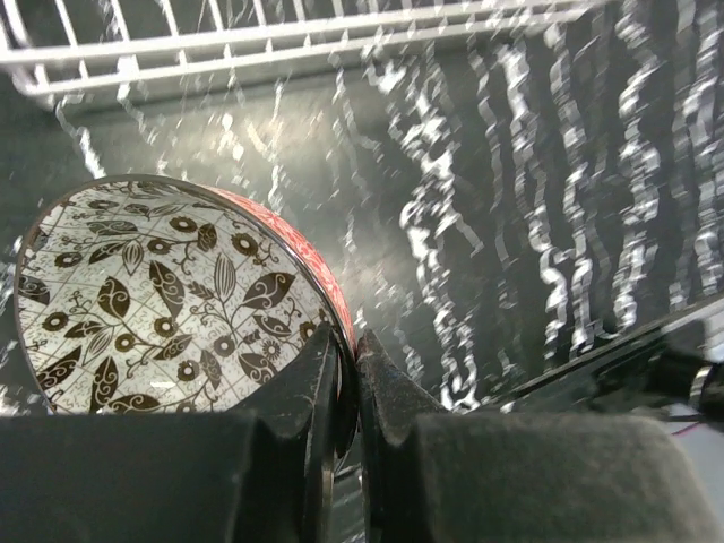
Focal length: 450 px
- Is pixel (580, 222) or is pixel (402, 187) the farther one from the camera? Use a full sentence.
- Ranking pixel (580, 222) and pixel (402, 187) by depth, the farther comes out as pixel (580, 222).
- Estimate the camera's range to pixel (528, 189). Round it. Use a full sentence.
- Measured from the camera, pixel (528, 189) is 43 cm away.
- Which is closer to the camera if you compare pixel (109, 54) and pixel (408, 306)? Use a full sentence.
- Between pixel (408, 306) and pixel (109, 54), the nearer to the camera turns out to be pixel (109, 54).
